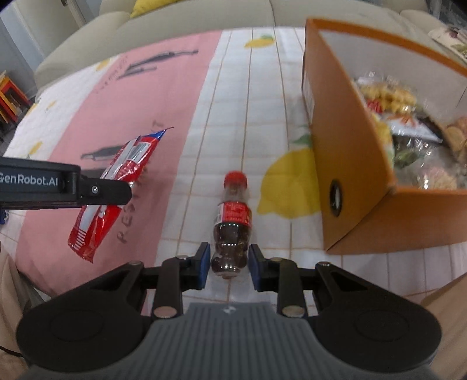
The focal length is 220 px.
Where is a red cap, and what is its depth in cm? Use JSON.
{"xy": [232, 177], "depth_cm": 17.4}
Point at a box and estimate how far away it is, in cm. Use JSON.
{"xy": [370, 214], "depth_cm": 9.3}
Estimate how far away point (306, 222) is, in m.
0.189
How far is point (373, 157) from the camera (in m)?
0.085
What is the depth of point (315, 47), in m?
0.160
